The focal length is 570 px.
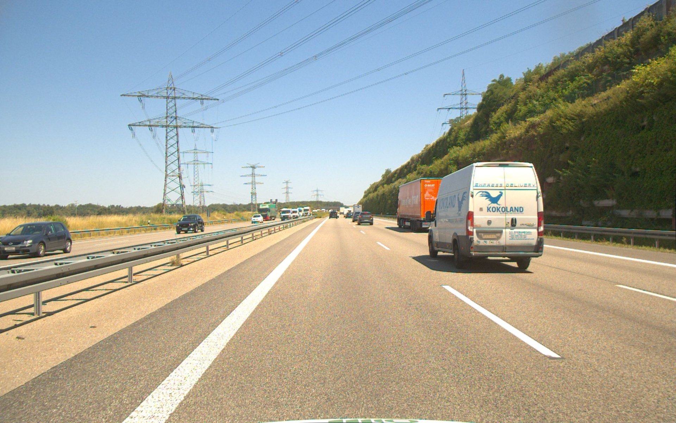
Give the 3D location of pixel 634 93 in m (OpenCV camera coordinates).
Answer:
(16.77, -6.28, 32.77)

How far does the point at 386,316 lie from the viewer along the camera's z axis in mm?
8482

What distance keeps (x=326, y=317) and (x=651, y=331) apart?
437 centimetres

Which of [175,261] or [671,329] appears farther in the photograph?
[175,261]

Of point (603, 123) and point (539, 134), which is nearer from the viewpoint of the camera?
point (603, 123)

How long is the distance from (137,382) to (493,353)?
3.68 meters

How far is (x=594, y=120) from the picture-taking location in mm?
37772

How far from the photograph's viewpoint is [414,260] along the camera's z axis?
60.5 feet

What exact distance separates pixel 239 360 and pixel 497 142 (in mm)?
55988

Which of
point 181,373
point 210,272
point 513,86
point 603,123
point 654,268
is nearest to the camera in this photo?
point 181,373

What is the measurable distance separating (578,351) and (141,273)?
11.6m

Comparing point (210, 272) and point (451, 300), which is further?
point (210, 272)

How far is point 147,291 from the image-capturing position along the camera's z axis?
11.2m

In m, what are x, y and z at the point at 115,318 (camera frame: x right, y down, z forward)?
(-3.28, 1.51, 8.17)

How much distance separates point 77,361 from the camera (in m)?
5.83

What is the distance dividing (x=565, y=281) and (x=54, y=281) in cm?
1032

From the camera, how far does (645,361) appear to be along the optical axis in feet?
19.4

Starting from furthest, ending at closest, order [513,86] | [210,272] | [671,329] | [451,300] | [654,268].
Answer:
1. [513,86]
2. [654,268]
3. [210,272]
4. [451,300]
5. [671,329]

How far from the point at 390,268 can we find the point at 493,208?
371cm

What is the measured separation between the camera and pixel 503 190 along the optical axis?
43.9ft

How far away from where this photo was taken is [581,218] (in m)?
37.7

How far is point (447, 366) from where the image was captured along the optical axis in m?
5.76

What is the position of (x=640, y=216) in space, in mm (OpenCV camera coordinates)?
(15938, 413, 30489)
